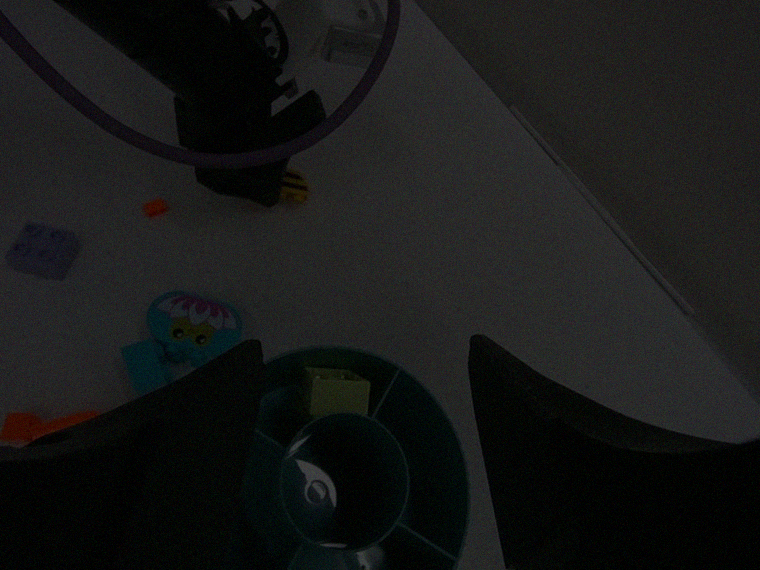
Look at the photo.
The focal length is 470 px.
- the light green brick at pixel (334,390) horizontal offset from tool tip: 0.020m left
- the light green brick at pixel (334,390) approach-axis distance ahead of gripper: 0.039m
